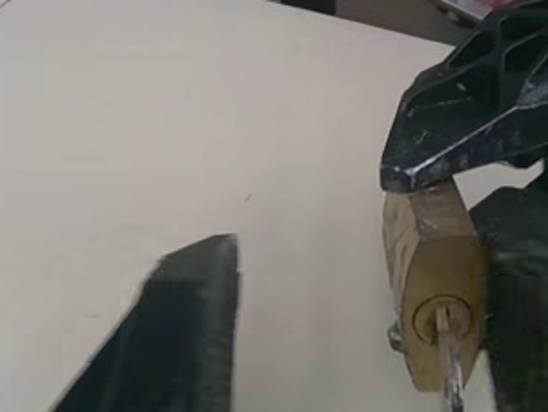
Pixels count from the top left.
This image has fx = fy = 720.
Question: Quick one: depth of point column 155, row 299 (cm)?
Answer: ~8.1 cm

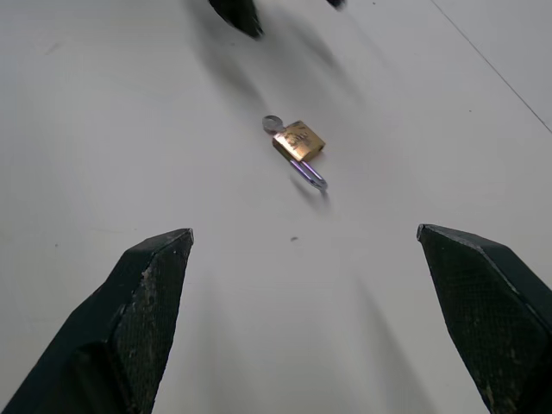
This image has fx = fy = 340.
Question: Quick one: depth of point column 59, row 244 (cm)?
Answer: ~16.3 cm

